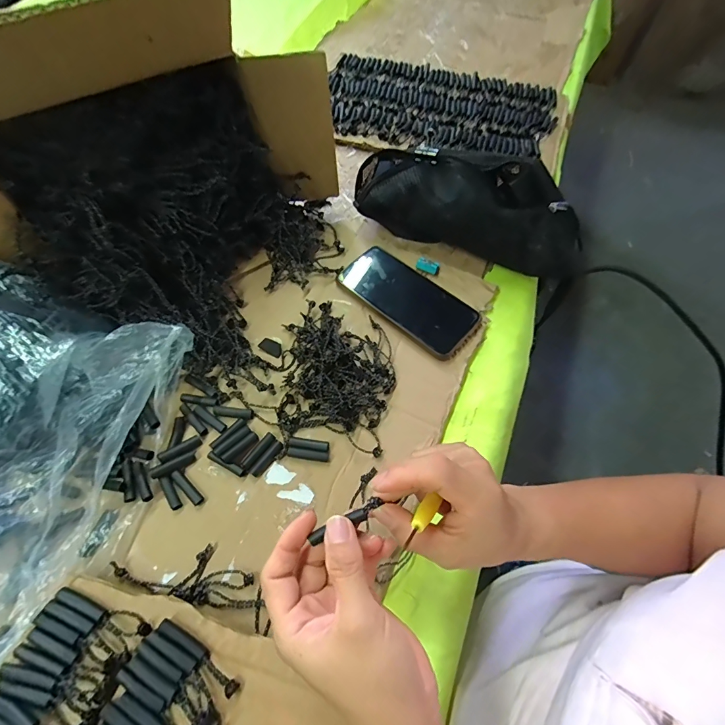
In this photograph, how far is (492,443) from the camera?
37.9 cm

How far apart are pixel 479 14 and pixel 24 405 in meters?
1.080

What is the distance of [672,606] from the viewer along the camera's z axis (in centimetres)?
20.4

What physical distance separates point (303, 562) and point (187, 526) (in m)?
0.143

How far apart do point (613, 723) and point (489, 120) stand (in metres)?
0.710

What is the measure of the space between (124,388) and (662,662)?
40.4 cm

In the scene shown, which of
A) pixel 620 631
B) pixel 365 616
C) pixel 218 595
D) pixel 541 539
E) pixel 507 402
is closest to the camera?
pixel 365 616

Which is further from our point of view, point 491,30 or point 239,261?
point 491,30

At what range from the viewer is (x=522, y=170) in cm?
42.0

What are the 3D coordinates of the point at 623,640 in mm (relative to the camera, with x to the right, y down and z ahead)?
(142, 151, 206)

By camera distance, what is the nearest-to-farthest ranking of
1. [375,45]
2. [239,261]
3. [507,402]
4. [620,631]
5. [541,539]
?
[620,631]
[541,539]
[507,402]
[239,261]
[375,45]

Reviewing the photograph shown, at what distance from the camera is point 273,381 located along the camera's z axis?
0.385 metres

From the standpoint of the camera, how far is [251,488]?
1.106ft

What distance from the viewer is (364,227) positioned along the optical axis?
0.513m

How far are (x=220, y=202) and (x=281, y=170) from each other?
0.352 ft

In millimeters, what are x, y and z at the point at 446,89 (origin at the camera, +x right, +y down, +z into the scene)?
(145, -471, 654)

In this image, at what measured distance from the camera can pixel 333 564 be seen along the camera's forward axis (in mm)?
204

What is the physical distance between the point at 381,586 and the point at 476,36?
0.988 m

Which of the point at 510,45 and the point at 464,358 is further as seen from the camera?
the point at 510,45

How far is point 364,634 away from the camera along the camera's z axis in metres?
0.184

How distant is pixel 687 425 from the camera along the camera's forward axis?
1151 millimetres

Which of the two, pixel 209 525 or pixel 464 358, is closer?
pixel 209 525

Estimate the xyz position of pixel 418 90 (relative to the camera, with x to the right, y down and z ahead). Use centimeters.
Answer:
(9.7, -46.7, 65.1)
